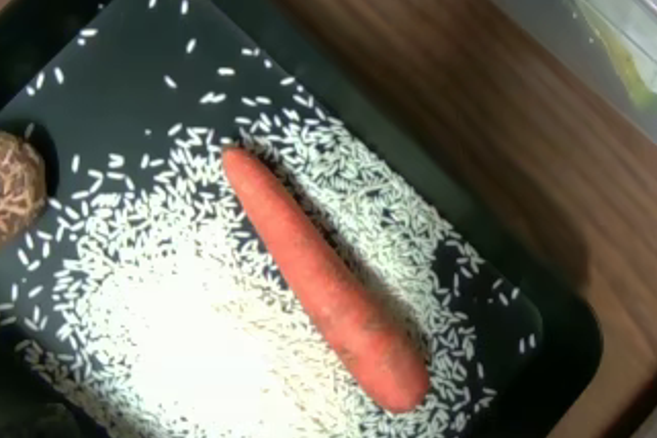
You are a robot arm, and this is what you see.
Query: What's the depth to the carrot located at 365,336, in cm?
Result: It's 27.7cm away.
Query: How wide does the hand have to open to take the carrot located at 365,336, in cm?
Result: I'd say 2.3cm.
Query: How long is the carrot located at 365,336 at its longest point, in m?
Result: That's around 0.136m.
